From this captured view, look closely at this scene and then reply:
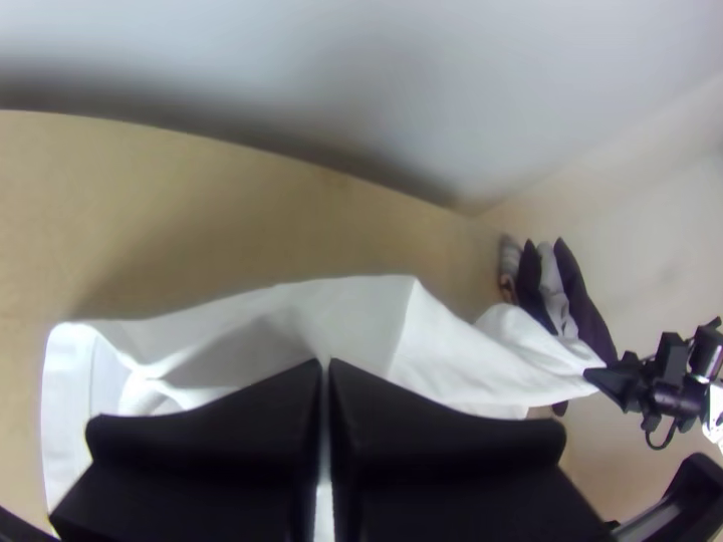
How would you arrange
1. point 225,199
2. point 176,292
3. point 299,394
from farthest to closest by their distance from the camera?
point 225,199 > point 176,292 > point 299,394

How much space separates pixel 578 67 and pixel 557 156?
42.6cm

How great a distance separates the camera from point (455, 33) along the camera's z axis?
379 mm

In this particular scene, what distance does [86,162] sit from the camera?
0.539 ft

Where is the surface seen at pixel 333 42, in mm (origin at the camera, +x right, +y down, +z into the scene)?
(-26, -282, 360)

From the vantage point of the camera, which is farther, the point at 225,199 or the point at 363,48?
the point at 363,48

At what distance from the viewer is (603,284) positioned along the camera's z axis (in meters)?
1.553

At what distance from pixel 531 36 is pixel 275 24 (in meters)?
0.377

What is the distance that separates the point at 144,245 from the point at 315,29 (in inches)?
12.69

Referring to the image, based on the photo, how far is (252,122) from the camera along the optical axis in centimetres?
44.8

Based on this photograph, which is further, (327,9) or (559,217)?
(559,217)

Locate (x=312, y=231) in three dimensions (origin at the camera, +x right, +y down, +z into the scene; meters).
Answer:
(-0.041, -0.034, 0.291)

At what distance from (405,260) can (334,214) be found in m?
0.100

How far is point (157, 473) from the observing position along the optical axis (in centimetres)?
3.6

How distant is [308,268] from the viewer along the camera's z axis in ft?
0.889

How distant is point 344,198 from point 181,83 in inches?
10.15

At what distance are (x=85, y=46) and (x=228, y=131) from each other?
0.816 feet

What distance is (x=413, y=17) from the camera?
345mm

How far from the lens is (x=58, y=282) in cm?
13.2

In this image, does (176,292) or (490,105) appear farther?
(490,105)

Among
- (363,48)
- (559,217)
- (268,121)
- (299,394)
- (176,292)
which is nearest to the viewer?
(299,394)

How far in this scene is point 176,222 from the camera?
0.201 m

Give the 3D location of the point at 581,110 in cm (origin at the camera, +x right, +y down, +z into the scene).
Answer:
(53.5, -37.6, 63.7)
